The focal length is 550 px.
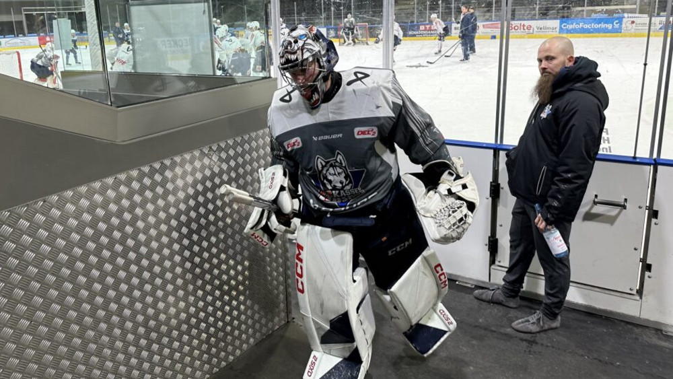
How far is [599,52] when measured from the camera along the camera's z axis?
5691mm

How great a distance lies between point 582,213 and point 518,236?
15.6 inches

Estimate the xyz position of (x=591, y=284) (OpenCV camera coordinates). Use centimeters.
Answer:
(156, 58, 337)

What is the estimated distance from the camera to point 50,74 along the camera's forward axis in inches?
101

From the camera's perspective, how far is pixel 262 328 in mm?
3109

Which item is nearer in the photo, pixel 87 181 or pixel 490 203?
pixel 87 181

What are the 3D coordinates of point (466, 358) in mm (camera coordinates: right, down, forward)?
(690, 899, 2932)

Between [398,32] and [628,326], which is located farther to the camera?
[398,32]

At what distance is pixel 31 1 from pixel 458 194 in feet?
9.10

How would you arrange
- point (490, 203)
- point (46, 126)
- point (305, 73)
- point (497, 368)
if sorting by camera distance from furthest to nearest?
1. point (490, 203)
2. point (497, 368)
3. point (305, 73)
4. point (46, 126)

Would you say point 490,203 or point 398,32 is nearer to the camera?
point 490,203

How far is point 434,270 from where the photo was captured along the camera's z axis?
8.53ft

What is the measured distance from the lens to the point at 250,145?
9.59 ft

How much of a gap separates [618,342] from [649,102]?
4575 mm

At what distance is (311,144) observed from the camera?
2.36m

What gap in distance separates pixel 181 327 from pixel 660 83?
288 centimetres

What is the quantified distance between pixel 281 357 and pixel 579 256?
1889 mm

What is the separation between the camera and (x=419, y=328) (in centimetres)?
275

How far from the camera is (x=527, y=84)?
809cm

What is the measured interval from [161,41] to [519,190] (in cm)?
256

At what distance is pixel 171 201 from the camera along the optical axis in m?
2.46

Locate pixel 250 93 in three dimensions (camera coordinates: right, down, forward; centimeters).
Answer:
(-46, -51, 292)

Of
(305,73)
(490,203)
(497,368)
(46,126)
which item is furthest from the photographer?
(490,203)
